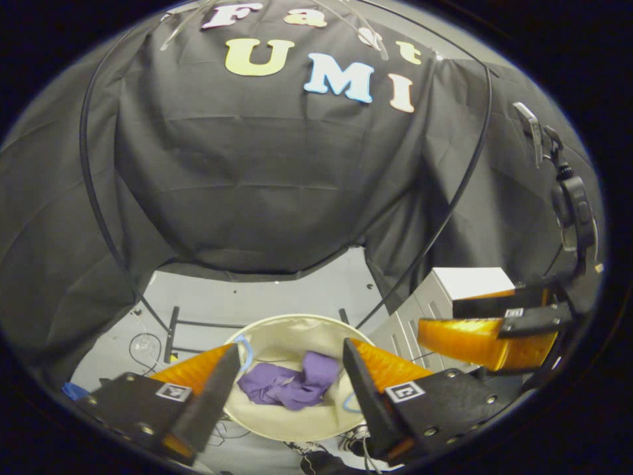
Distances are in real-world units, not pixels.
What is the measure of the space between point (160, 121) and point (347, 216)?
1.01m

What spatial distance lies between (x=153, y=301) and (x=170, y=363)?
533 millimetres

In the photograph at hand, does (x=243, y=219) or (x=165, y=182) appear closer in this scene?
(x=165, y=182)

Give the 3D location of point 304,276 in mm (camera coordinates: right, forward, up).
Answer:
(-78, 1393, -294)

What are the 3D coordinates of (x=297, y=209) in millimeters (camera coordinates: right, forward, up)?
(-89, 979, 150)

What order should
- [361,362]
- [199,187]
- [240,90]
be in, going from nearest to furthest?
[361,362], [240,90], [199,187]

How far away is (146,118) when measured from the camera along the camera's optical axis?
1.578 ft

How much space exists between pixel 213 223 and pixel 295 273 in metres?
0.67

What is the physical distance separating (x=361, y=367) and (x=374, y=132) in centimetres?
91.6

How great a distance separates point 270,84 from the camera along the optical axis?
553mm

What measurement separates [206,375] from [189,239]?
1.14m

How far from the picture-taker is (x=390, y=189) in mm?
1007

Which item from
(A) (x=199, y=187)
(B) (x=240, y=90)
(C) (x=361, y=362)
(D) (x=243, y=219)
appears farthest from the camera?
(D) (x=243, y=219)

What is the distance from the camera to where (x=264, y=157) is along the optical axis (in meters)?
0.76

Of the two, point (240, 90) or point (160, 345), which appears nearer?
point (240, 90)

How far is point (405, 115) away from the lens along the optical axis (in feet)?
2.38

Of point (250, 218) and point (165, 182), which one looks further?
point (250, 218)

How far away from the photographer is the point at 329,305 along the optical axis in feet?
4.13

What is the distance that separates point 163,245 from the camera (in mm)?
987

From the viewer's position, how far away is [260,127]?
670mm

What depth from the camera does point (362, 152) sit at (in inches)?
32.35

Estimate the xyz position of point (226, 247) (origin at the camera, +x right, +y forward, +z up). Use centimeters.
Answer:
(-50.2, 110.3, -6.5)

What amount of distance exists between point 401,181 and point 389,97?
0.48 meters
